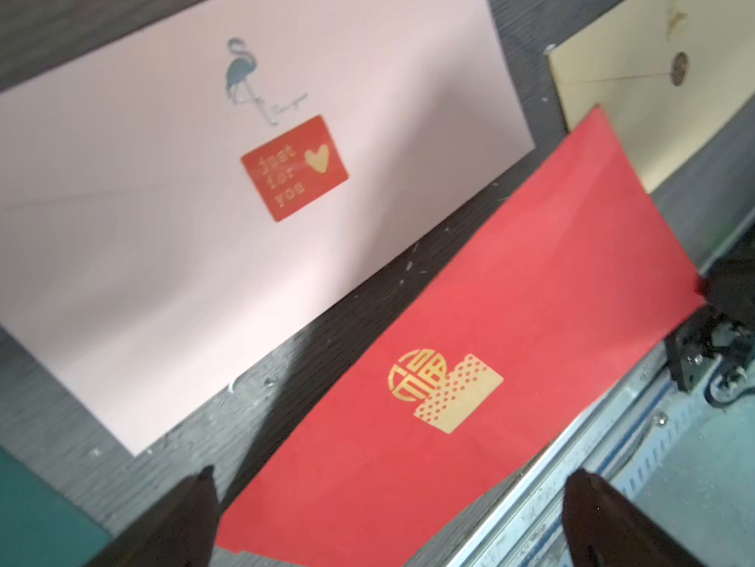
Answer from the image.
<question>to point at the red envelope at [567, 285] how must the gripper move in left right and up down</question>
<answer>7.2 cm right / 1.8 cm up</answer>
<question>How far should I advance the hand so its fingertips are level with the red envelope at [567, 285]?</question>
<answer>7.1 cm</answer>
<question>how much left or right till im lined up with the cream envelope at [695, 13]</question>
<answer>20.1 cm right</answer>
<question>From the tips of the fingers, how far forward along the approach axis is the cream envelope at [695, 13]?</question>
<answer>23.1 cm</answer>
